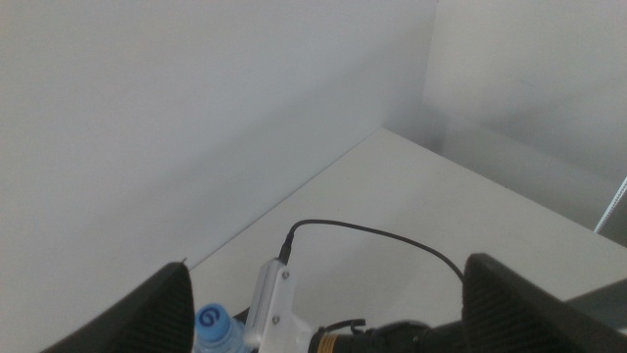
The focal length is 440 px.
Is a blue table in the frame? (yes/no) No.
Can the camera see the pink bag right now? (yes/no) No.
